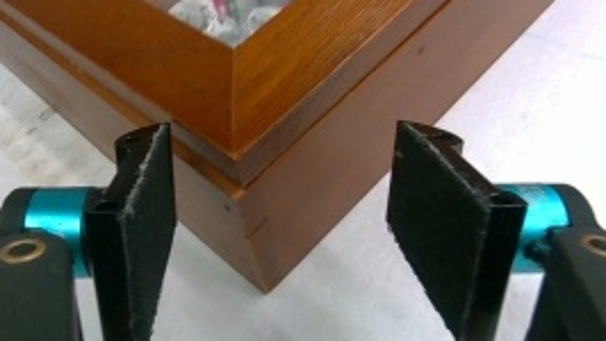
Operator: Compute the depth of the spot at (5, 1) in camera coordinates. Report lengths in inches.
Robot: 5.0
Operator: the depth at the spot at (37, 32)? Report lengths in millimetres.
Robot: 125
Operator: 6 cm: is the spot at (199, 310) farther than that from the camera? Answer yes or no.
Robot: Yes
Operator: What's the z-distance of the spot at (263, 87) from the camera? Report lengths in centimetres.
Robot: 9.9
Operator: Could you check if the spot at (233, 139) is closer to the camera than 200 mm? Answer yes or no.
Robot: Yes
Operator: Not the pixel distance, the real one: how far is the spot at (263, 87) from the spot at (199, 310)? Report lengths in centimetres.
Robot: 6.9
